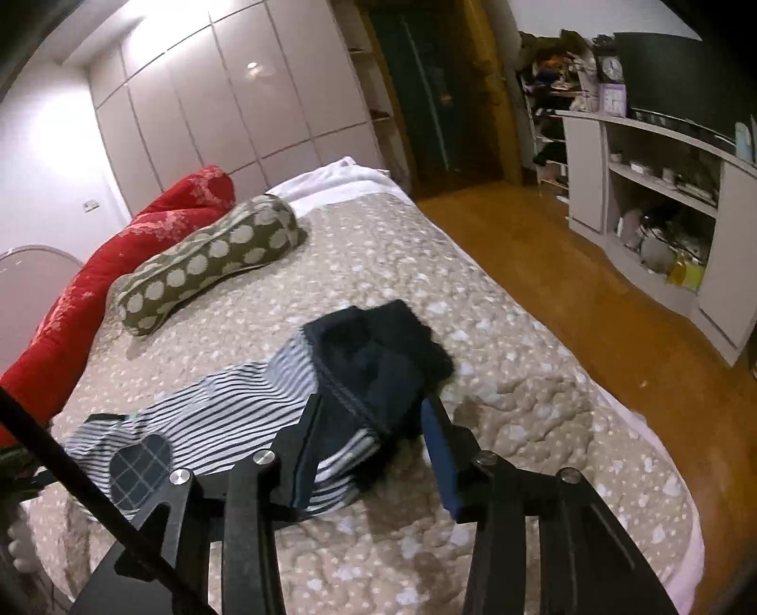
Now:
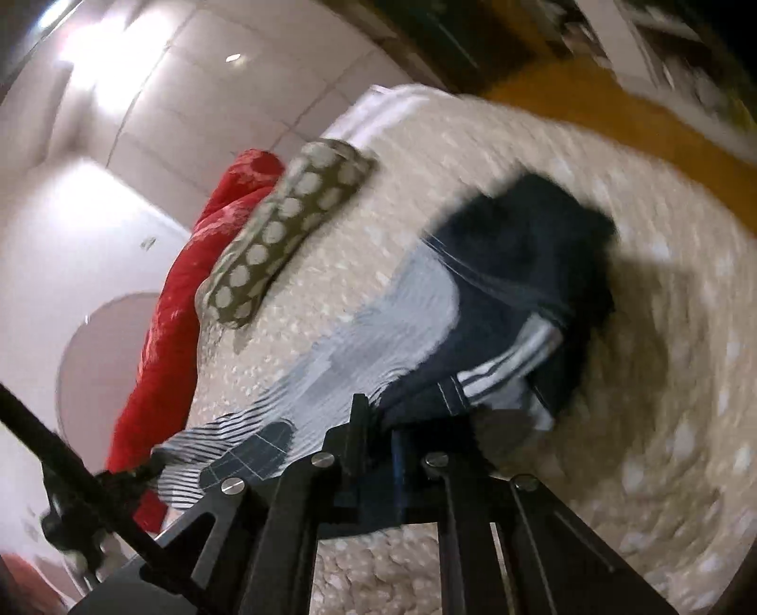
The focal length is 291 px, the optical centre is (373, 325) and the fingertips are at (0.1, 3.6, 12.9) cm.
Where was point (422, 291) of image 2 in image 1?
[292, 373]
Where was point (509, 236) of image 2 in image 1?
[361, 359]
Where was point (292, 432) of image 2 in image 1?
[170, 450]
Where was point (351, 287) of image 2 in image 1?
[240, 345]
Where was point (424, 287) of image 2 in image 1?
[295, 371]
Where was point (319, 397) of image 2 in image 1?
[194, 428]
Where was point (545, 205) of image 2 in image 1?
[397, 341]
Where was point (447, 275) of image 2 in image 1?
[313, 369]
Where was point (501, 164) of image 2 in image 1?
[394, 288]
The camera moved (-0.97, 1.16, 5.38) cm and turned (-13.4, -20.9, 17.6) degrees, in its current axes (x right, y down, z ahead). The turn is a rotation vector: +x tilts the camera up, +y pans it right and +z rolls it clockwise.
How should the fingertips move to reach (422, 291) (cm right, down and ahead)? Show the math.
In image 1: (292, 373)
Lens distortion: too large to triangulate
Depth ≈ 18.7 cm
Right of the camera = (x - centre x) × depth / focal length = (422 - 373) × 18.7 / 291 = 3.1 cm
Down from the camera = (y - centre y) × depth / focal length = (291 - 325) × 18.7 / 291 = -2.2 cm
Offset = (right, down, depth) - fingertips = (3.1, -2.2, 18.7) - (0.1, 3.6, 12.9) = (3.0, -5.8, 5.8) cm
Between the fingers? no
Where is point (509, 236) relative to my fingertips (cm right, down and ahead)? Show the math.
In image 1: (361, 359)
Lens distortion: too large to triangulate
Depth ≈ 12.9 cm
Right of the camera ≈ 6.8 cm
Down from the camera ≈ -4.4 cm
Offset = (right, down, depth) - fingertips = (6.8, -4.4, 12.9) - (0.1, 3.6, 12.9) = (6.7, -8.0, 0.0) cm
Between the fingers? no
